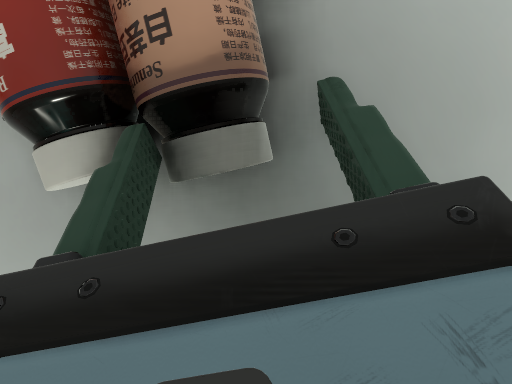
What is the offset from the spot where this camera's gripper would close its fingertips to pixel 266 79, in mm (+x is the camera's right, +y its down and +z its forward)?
(15, -21, 7)

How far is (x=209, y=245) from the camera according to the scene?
0.07 meters

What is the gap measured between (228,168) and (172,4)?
6.8 cm

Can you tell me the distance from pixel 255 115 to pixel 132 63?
59 millimetres

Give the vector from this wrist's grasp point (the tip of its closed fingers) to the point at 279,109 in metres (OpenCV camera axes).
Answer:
(0.024, -0.017, 0.048)

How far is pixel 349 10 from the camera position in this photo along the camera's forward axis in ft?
0.61

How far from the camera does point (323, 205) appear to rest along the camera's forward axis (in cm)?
20.3

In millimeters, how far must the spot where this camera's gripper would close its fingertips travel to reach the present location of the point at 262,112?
53

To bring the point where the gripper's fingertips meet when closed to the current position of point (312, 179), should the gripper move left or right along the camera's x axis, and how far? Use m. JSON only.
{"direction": "right", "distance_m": 0.044}

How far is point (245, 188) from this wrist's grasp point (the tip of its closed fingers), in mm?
63

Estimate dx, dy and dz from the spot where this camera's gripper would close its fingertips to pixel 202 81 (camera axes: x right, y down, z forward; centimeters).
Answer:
(-1.2, -1.3, -1.5)

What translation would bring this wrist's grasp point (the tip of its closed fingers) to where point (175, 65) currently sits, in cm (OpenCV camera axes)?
(-2.3, -1.9, -1.5)

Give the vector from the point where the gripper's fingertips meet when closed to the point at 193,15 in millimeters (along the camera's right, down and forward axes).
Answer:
(-15, -38, -17)

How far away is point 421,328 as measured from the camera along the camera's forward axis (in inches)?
1.80

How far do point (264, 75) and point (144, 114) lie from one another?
0.191 ft

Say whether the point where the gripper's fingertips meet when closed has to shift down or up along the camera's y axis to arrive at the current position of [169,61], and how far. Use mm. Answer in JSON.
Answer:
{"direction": "up", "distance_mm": 21}

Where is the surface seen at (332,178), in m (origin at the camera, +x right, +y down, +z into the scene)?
(0.046, -0.008, 0.200)

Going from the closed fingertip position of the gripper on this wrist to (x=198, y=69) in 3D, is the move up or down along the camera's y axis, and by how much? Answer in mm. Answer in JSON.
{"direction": "up", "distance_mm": 18}

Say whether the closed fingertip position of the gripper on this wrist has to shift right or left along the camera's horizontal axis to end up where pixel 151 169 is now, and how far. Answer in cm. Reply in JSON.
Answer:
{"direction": "left", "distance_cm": 3.5}

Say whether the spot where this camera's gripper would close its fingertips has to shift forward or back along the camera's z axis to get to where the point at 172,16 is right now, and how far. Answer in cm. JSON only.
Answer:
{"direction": "back", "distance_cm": 1.8}
